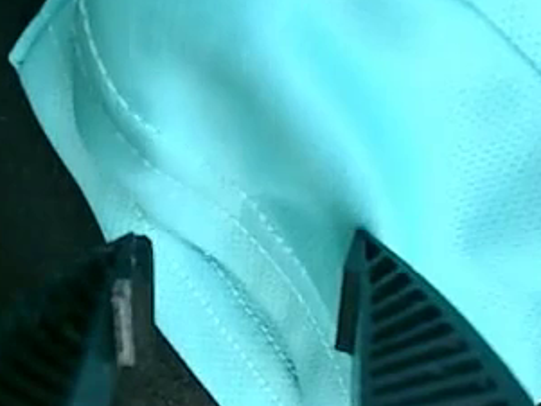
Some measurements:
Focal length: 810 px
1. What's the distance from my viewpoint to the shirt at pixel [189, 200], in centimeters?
14.7
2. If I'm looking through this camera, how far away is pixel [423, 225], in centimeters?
15.2
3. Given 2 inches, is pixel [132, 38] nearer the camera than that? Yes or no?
no
